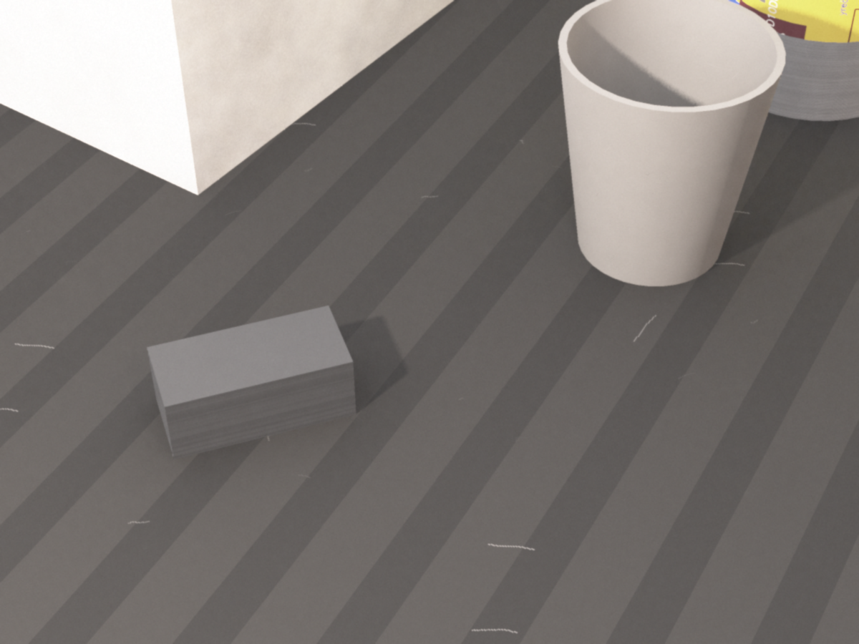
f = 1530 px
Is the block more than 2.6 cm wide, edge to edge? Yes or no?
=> yes
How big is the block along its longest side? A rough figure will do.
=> The longest measurement of the block is around 7 cm.
